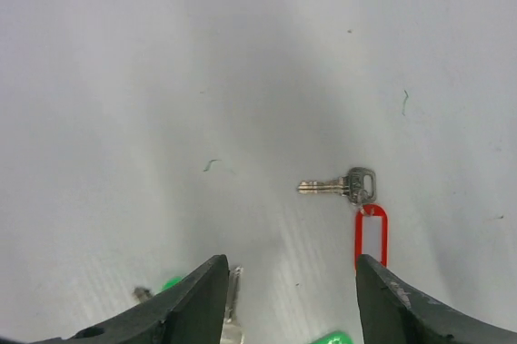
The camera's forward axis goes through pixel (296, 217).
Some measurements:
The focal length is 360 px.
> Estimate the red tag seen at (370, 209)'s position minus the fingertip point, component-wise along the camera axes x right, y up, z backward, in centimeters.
(4.9, 2.4, -7.6)
